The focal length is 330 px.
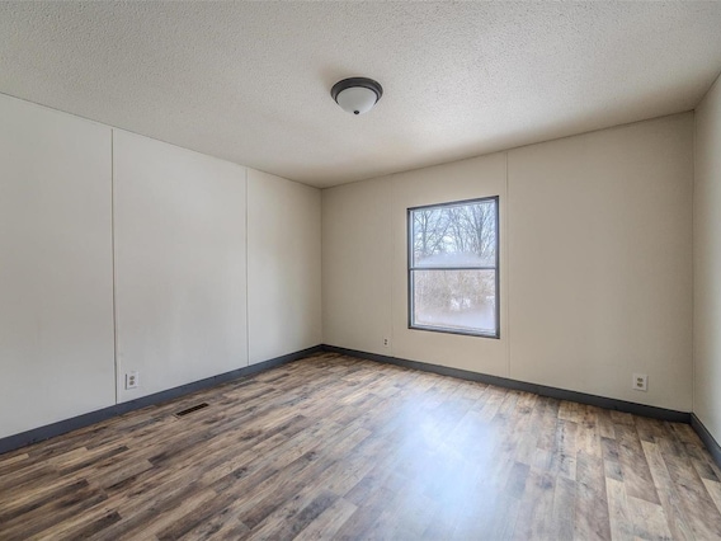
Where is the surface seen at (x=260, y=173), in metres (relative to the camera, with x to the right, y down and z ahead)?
(-1.32, -1.27, 4.18)

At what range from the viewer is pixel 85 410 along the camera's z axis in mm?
2574

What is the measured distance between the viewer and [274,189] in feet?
14.3

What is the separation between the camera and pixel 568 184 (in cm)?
329

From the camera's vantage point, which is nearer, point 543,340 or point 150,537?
point 150,537

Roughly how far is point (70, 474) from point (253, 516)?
1304 mm

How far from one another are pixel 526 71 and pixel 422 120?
2.77ft

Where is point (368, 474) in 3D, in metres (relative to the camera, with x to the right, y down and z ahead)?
(0.04, 1.29, 2.06)

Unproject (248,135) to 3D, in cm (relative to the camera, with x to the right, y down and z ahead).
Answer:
(-108, -129, 305)

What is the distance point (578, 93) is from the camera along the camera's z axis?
2.48 meters

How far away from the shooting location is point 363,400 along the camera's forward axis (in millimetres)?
3214

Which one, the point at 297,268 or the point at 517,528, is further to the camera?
the point at 297,268

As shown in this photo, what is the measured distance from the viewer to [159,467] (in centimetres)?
205

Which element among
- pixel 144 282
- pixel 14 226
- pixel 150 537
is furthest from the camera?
pixel 144 282

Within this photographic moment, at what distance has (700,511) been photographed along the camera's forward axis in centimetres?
183

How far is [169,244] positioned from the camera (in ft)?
10.4

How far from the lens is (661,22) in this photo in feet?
5.92

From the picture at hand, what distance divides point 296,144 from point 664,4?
2.69 metres

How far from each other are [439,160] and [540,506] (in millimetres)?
3333

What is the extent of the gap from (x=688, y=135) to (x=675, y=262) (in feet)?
3.41

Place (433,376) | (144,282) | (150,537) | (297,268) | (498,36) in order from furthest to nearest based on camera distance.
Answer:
(297,268) → (433,376) → (144,282) → (498,36) → (150,537)

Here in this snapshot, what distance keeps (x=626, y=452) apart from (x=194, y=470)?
9.66 feet
